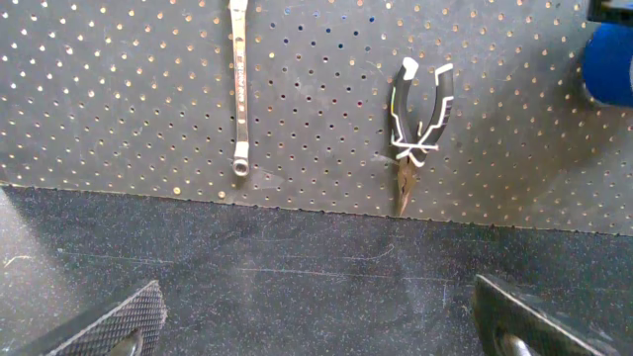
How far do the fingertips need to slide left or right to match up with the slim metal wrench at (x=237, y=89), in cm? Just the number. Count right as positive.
-8.6

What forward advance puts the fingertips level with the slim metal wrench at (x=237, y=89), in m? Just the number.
0.242

